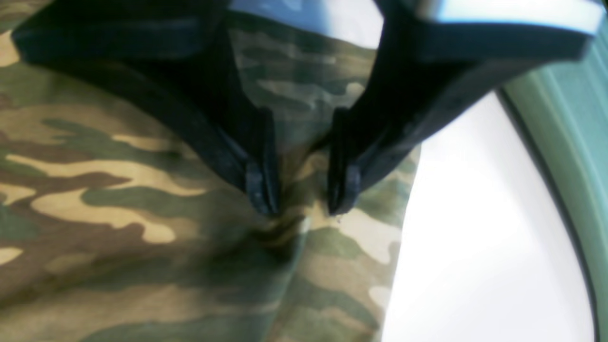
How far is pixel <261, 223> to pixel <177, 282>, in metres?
0.04 metres
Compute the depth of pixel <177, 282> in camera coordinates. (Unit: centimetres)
11 centimetres
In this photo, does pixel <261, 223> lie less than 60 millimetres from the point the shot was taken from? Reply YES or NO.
NO
